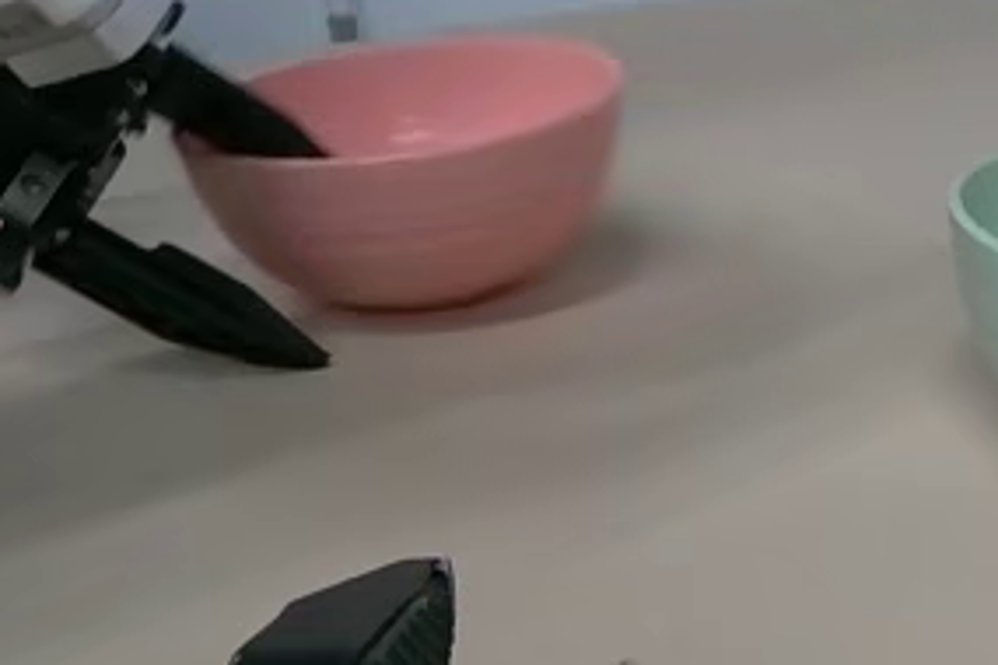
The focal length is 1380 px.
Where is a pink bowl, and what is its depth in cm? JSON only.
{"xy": [463, 180], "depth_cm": 35.1}
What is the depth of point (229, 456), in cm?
32.4
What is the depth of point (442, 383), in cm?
35.5
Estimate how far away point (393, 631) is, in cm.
8.4
